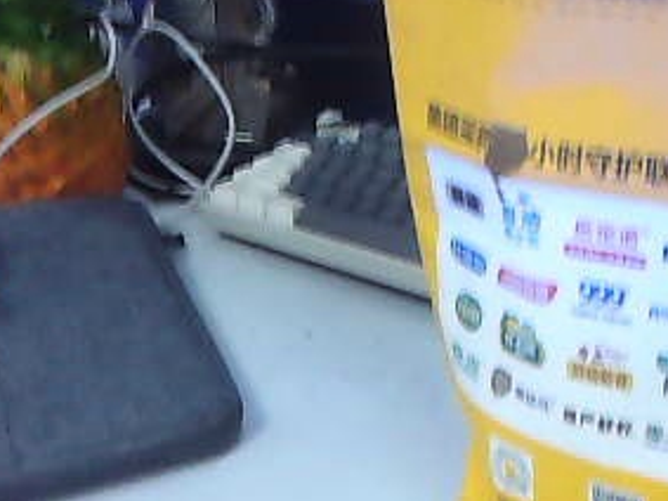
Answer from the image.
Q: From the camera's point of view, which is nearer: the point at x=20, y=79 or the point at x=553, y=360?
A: the point at x=553, y=360
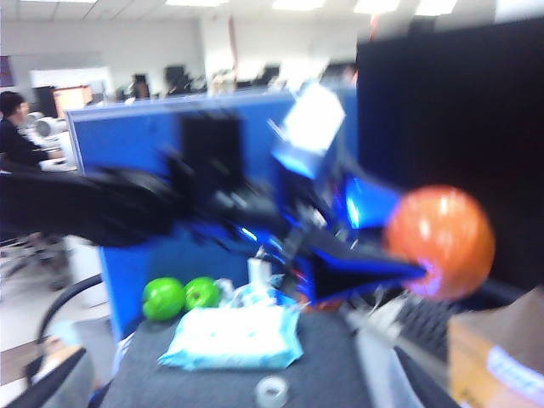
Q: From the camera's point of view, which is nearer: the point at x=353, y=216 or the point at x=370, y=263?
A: the point at x=370, y=263
